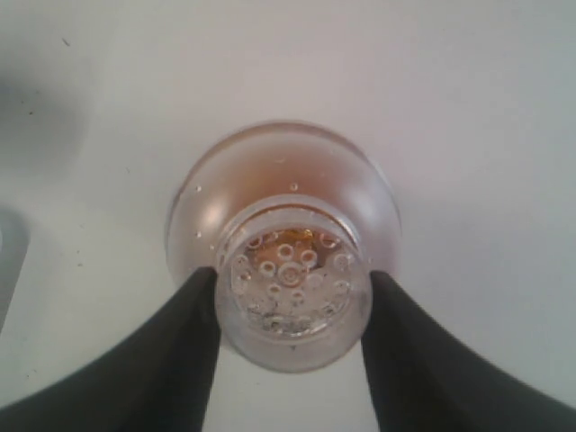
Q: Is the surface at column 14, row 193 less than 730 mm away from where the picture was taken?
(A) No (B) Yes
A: (B)
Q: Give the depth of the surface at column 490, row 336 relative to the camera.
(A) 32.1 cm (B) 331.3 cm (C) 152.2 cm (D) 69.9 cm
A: (A)
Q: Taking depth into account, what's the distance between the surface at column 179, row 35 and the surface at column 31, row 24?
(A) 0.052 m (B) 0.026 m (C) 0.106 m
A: (C)
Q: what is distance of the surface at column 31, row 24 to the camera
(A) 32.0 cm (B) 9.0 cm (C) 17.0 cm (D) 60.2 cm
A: (A)
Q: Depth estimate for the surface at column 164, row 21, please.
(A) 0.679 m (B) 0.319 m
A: (B)
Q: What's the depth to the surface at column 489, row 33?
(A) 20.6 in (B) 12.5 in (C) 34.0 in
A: (B)
